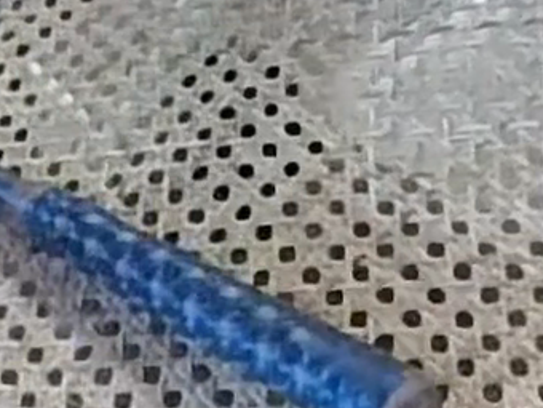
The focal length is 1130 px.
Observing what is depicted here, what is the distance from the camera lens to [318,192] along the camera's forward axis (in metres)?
0.43

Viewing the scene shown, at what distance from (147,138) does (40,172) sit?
4.7cm

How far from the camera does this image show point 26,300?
1.428 ft

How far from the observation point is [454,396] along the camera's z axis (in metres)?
0.38

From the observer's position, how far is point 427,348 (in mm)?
390

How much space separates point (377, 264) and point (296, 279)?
0.099 feet

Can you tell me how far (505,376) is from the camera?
380 millimetres

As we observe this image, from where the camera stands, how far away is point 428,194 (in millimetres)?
418

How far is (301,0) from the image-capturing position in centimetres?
47.5

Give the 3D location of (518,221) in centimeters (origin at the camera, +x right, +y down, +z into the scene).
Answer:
(8.8, 0.6, 40.6)

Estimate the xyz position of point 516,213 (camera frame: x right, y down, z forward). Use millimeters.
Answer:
(88, 3, 407)

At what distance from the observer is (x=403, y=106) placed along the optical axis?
438 millimetres

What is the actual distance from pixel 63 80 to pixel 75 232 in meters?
0.10

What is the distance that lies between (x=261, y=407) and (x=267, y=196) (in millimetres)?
85

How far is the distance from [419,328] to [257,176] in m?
0.09

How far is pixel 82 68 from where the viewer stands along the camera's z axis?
49.0cm

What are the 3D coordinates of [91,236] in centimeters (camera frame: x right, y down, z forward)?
(-6.6, 1.2, 41.5)
